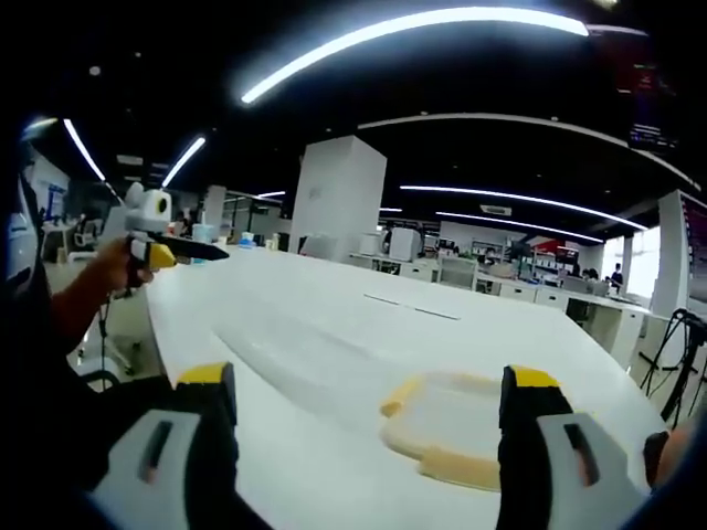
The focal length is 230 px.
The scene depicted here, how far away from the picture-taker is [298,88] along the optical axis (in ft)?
7.225

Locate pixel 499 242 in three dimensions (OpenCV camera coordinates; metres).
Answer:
(3.427, -0.660, 5.208)

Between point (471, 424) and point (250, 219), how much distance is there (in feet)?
19.916

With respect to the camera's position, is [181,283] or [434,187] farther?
[434,187]

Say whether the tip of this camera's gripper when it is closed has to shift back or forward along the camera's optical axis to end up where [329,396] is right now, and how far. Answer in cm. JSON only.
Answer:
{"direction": "forward", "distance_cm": 8.6}

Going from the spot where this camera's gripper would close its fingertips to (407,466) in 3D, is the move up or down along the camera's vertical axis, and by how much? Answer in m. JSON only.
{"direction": "down", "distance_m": 0.096}

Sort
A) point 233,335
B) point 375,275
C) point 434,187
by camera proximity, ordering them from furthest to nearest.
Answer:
point 434,187, point 375,275, point 233,335

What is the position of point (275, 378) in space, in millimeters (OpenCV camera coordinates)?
(-101, 124, 227)

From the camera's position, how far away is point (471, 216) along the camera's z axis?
545.7cm

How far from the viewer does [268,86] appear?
186.5 centimetres

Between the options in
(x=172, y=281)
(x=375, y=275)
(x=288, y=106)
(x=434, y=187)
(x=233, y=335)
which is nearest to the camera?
(x=233, y=335)

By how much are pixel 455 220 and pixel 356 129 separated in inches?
146.56

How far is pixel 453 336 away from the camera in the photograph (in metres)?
0.441

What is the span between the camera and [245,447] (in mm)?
119

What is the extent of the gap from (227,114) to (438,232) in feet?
16.871

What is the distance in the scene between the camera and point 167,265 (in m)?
0.188

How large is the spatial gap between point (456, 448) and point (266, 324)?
346 millimetres

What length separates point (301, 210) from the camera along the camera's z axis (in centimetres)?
374.8

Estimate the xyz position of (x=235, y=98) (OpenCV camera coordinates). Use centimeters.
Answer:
(-183.9, -241.2, 226.3)

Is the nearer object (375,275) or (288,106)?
(375,275)

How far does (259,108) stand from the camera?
8.552ft

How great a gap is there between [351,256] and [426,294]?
2405 mm

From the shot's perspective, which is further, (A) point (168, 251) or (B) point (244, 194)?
(B) point (244, 194)

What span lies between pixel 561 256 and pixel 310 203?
534.0cm

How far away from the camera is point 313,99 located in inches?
96.71

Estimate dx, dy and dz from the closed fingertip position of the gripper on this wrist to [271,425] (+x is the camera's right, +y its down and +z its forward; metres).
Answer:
(-0.091, 0.079, 0.025)

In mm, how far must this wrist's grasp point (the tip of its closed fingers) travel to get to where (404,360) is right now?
213
